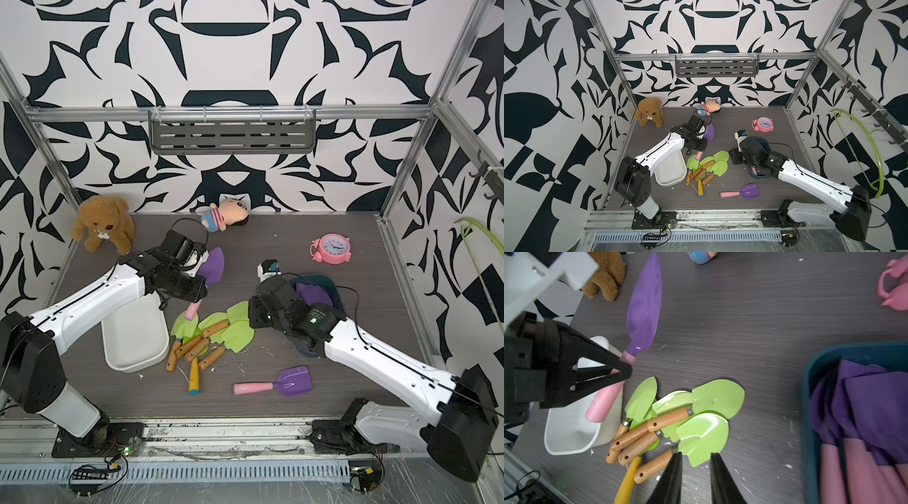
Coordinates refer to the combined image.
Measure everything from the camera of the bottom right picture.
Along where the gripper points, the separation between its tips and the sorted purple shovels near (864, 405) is 8.9cm.
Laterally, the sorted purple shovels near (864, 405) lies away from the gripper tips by 21.4cm to the right.
